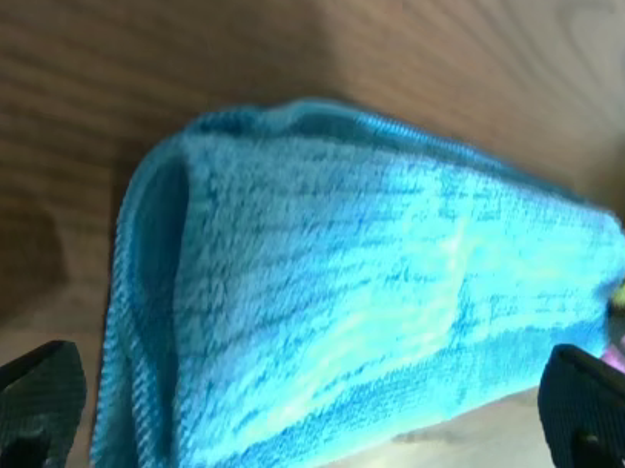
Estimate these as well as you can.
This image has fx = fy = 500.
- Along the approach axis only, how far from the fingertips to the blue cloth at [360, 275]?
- Roughly 5.2 centimetres
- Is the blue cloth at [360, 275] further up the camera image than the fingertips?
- Yes
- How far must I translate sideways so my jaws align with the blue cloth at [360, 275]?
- Right by 1.6 centimetres
